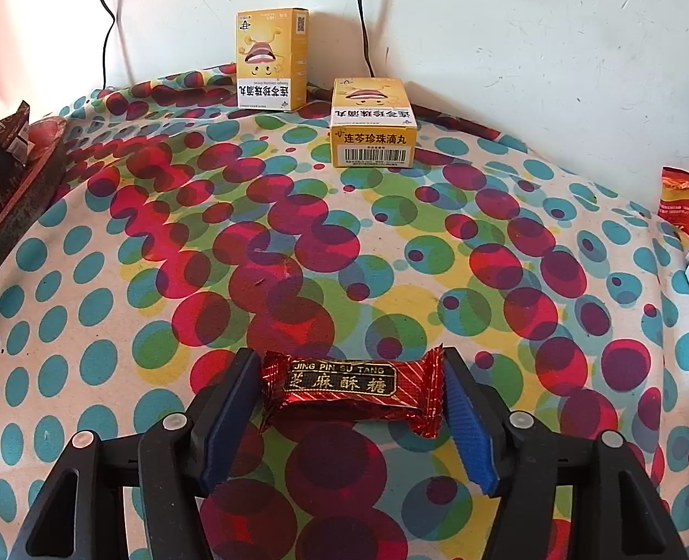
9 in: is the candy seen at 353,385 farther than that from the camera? no
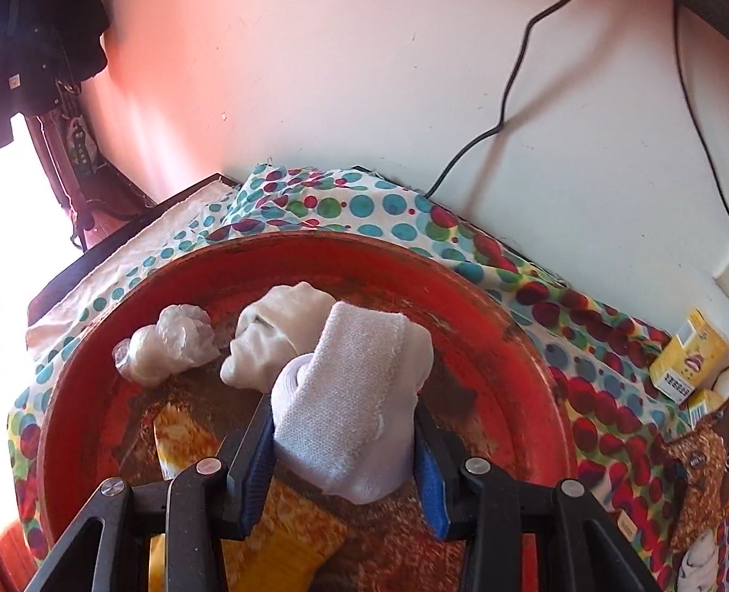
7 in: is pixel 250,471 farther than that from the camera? no
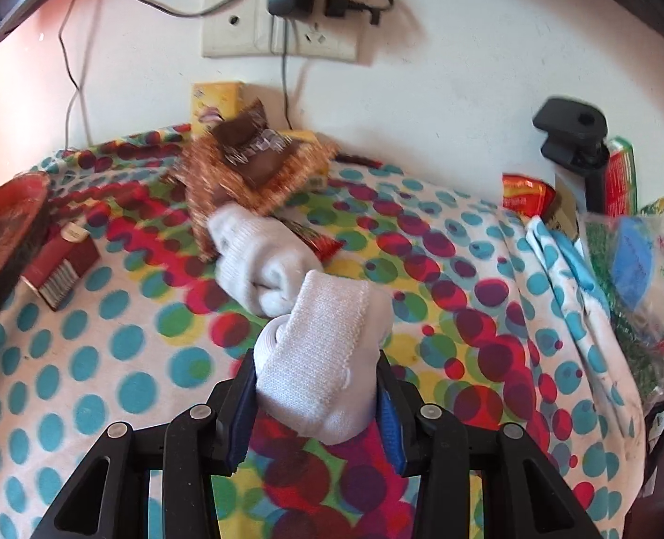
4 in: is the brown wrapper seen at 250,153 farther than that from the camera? yes
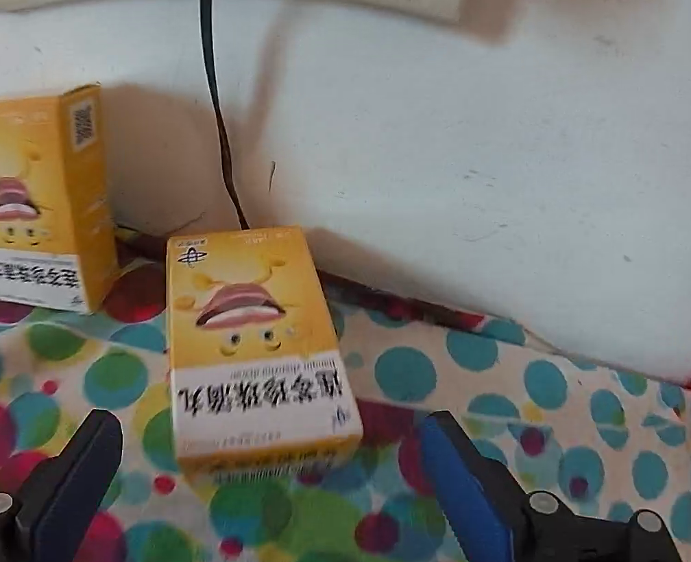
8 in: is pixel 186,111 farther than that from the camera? no
